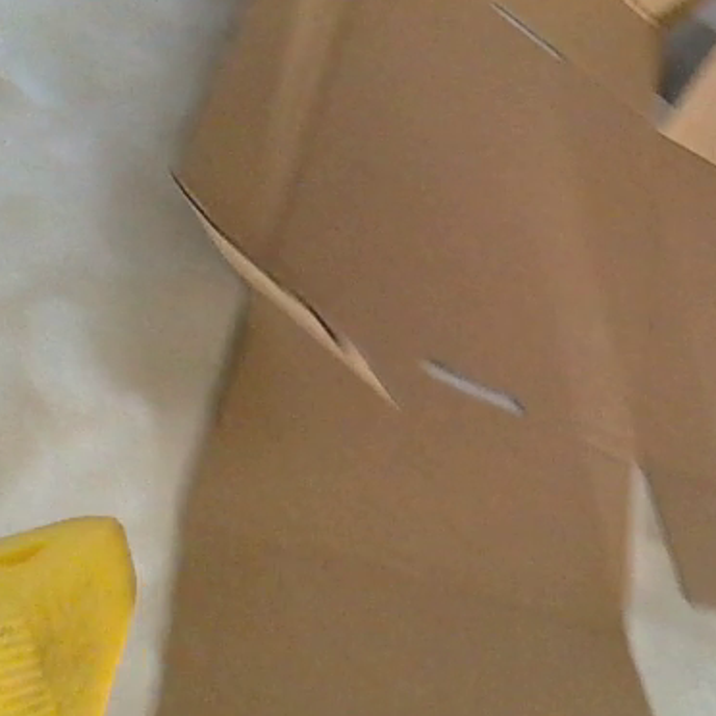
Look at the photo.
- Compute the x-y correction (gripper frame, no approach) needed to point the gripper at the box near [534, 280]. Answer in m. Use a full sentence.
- To center the box near [534, 280] on the tool axis, the gripper moves 0.031 m right and 0.040 m down.
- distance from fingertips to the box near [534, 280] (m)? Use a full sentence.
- The Euclidean distance from the gripper fingertips to the box near [534, 280] is 0.172 m.
